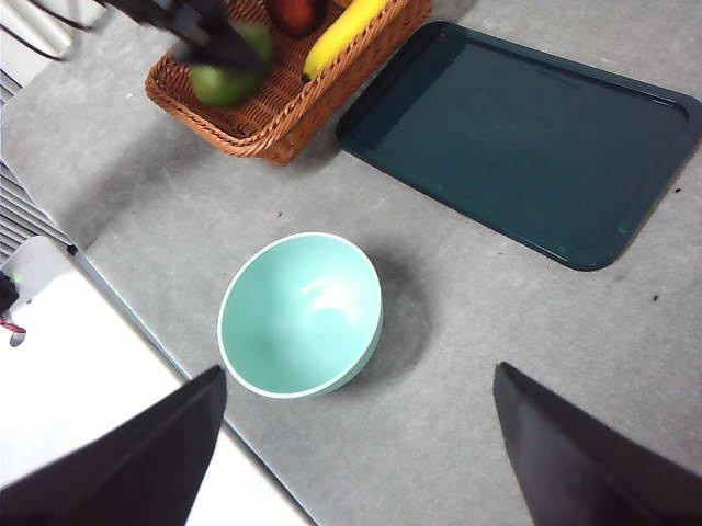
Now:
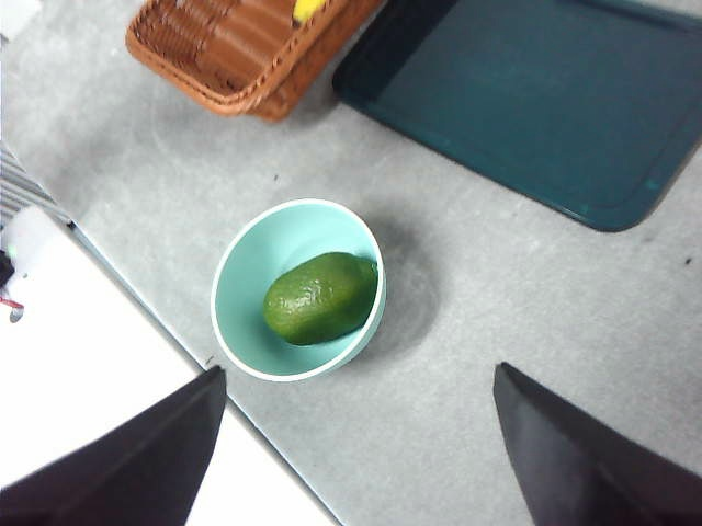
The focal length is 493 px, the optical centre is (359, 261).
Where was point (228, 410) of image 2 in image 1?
[224, 432]
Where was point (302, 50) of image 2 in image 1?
[310, 102]
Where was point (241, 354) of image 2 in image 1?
[243, 371]
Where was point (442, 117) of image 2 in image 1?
[435, 166]
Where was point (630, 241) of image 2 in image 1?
[603, 279]
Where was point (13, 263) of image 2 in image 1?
[18, 289]
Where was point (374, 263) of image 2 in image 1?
moved
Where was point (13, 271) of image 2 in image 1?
[17, 297]
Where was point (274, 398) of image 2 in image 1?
[271, 421]
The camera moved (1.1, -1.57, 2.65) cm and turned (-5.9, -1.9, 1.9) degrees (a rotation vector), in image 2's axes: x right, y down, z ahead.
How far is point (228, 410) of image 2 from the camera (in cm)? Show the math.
Match in image 1: (224, 432)
Lens distortion: small
Without the rotation = (224, 432) rotated by (5.9, 1.9, -1.9) degrees = (250, 380)
Parallax in y = 380 - 410 = -30 px
Pixels from centre = 380 - 261 = 119 px
Depth = (focal length * move down - pixels from centre * move ahead) / parallax = (493 * (-1.57) - 119 * 2.65) / (-30) = (-774.01 - 315.35) / (-30) = -1089.36 / (-30) = 36.3 cm
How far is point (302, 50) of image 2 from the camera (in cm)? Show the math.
Match in image 1: (310, 102)
Lens distortion: small
Without the rotation = (310, 102) rotated by (5.9, 1.9, -1.9) degrees = (319, 46)
Parallax in x = 319 - 302 = 17 px
Pixels from centre = 319 - 359 = -40 px
Depth = (focal length * move right - pixels from centre * move ahead) / parallax = (493 * 1.1 - (-40) * 2.65) / 17 = (542.3 - (-106)) / 17 = 648.3 / 17 = 38.1 cm
